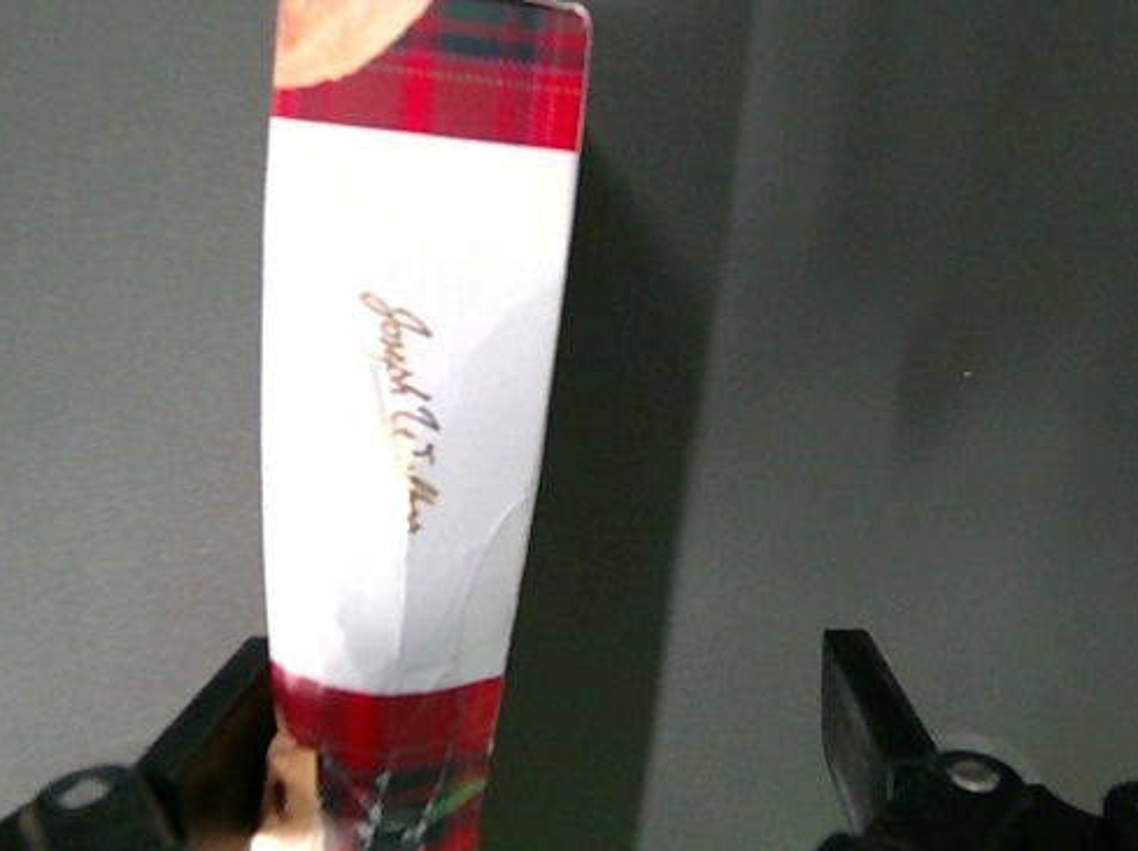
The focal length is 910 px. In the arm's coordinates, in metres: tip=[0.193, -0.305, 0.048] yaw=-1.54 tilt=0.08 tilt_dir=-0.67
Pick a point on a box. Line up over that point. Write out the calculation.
Box: at (417, 426)
Spot straight below the gripper: (554, 562)
Offset right in the image ≈ -0.017 m
Offset up in the image ≈ 0.047 m
Image right, in the arm's axes = (cos(yaw), sin(yaw)) = (cos(-1.54), sin(-1.54)) = (0.031, -1.000)
Image up, in the arm's axes = (-sin(yaw), cos(yaw)) = (1.000, 0.031)
Move = offset right * image right + offset up * image up = -0.017 * (0.031, -1.000) + 0.047 * (1.000, 0.031) = (0.046, 0.018) m
New position = tip + move = (0.193, -0.305) + (0.046, 0.018) = (0.239, -0.287) m
Distance to move = sqrt(0.046^2 + 0.018^2) = 0.049 m
Lined up already (within 0.02 m)? 0.049 >= 0.02, so no
